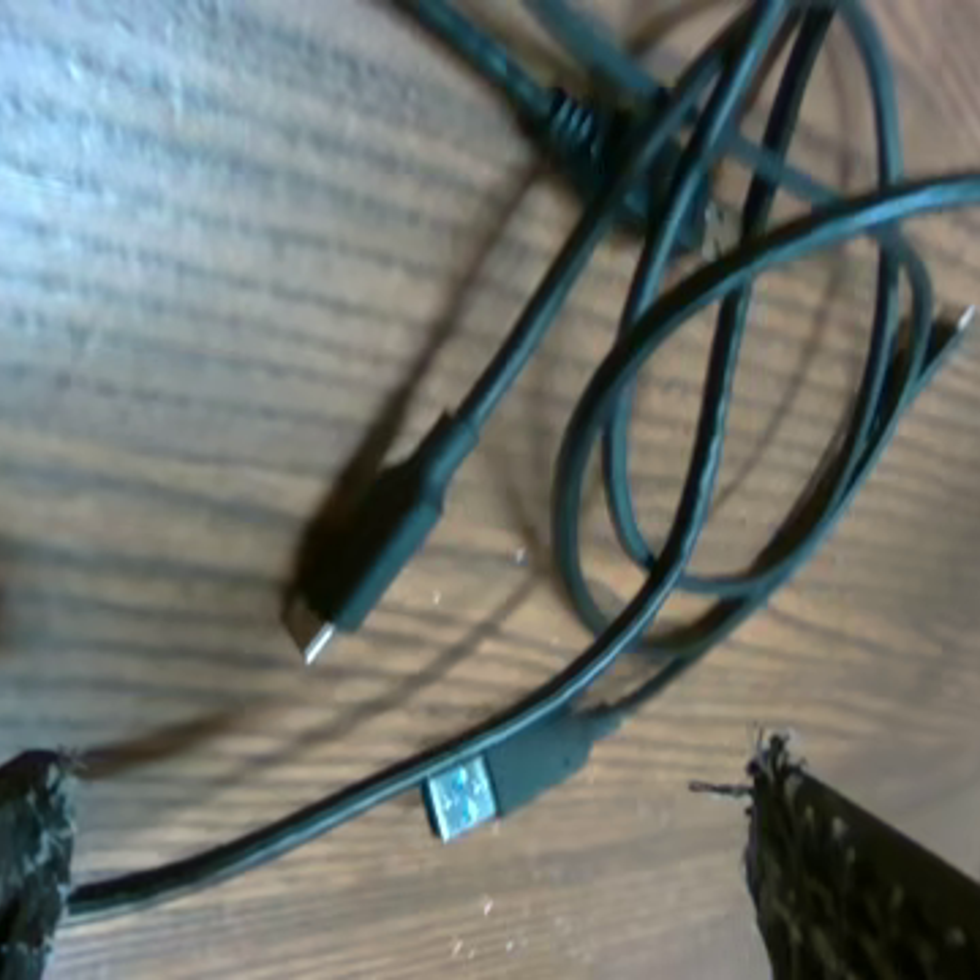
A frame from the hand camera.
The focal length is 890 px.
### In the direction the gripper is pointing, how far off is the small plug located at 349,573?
approximately 0.040 m

